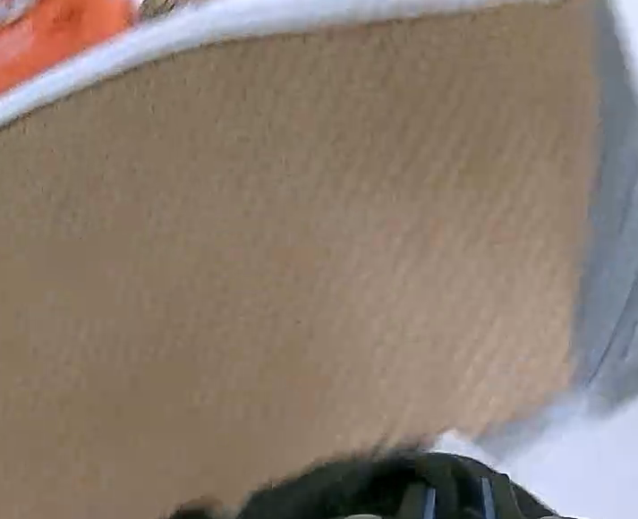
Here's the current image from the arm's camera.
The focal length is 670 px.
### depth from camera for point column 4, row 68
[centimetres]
66.5

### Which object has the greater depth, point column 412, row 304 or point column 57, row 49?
point column 57, row 49

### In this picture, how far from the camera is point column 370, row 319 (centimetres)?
56.1

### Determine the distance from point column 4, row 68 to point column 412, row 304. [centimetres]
52.1

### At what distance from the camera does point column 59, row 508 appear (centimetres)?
55.6

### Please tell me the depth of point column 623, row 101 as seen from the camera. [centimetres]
56.9

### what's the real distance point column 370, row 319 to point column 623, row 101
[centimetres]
31.5

